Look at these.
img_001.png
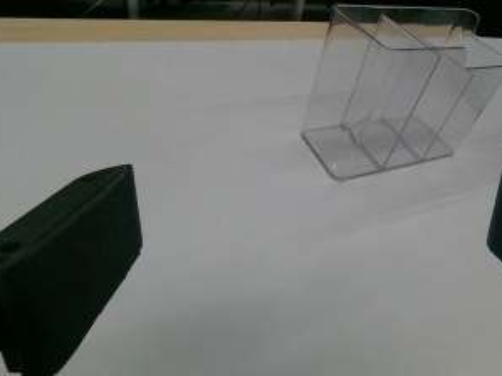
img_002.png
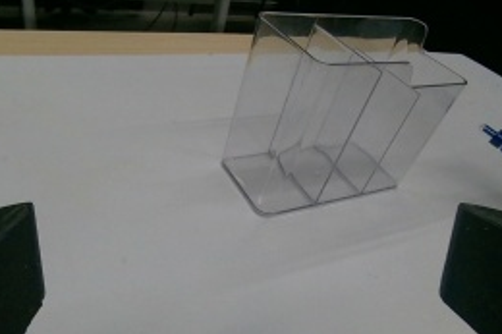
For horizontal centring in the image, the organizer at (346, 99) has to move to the left.
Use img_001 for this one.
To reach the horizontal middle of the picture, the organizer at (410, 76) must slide left.
